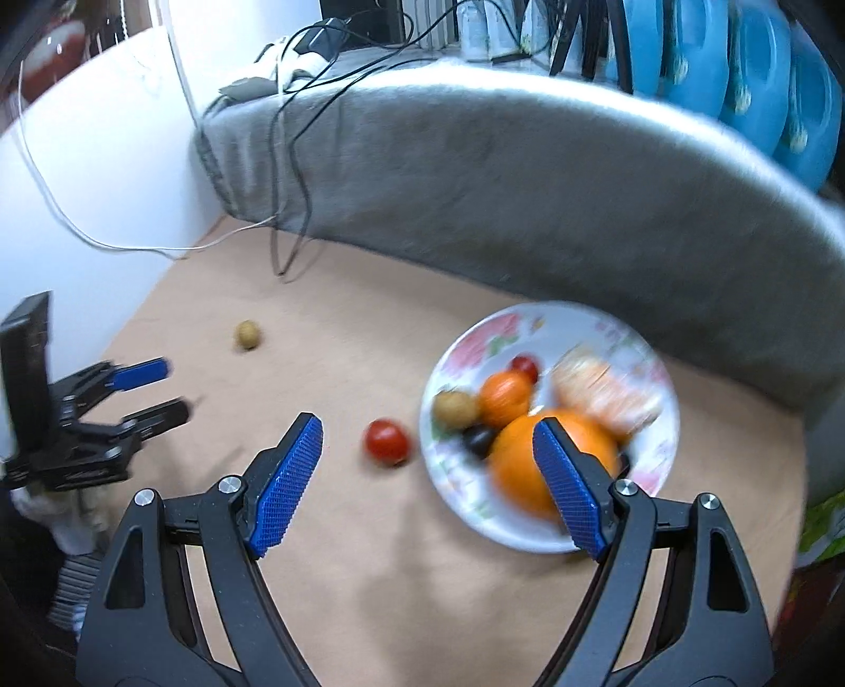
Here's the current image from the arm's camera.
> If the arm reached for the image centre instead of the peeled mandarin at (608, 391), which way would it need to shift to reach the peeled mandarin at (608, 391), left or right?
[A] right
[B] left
[A] right
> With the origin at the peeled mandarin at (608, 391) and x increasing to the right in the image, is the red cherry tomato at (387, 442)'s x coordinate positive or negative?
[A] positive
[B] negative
[B] negative
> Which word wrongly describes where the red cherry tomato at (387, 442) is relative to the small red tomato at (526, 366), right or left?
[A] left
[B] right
[B] right
